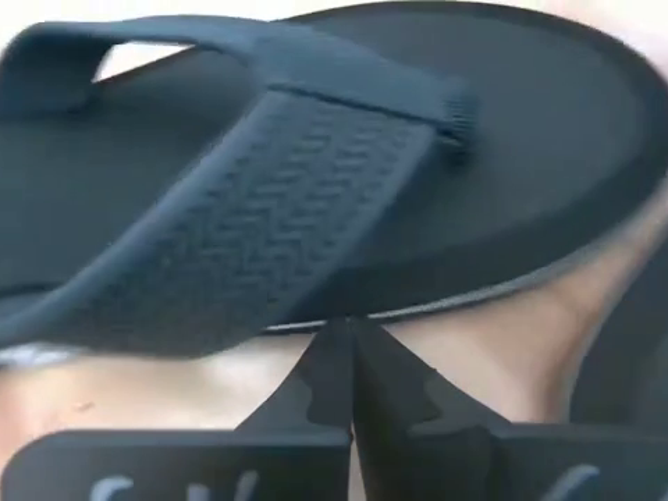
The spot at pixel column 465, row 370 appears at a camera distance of 4.6 inches.
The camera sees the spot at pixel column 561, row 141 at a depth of 5.3 inches.
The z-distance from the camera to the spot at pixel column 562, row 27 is 6.3 inches.
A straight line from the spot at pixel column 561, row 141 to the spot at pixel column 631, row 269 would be 1.6 inches long.
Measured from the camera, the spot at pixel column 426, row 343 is 4.8 inches away.
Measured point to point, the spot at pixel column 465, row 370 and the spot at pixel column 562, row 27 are 4.9 inches apart.
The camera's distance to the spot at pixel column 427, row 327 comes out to 4.9 inches.
